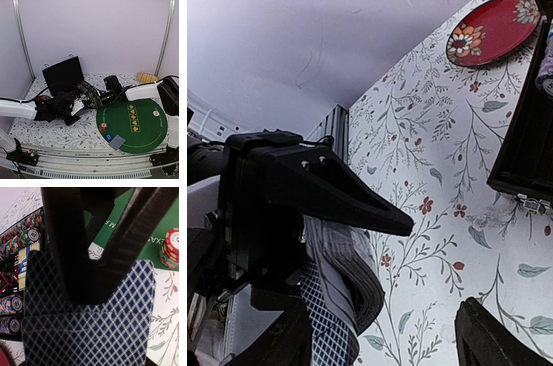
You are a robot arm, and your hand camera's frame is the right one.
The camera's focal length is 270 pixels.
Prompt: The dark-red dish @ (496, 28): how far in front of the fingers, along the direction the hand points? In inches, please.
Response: Roughly 12.3 in

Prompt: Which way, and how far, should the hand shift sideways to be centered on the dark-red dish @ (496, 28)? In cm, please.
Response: 16.7 cm to the right

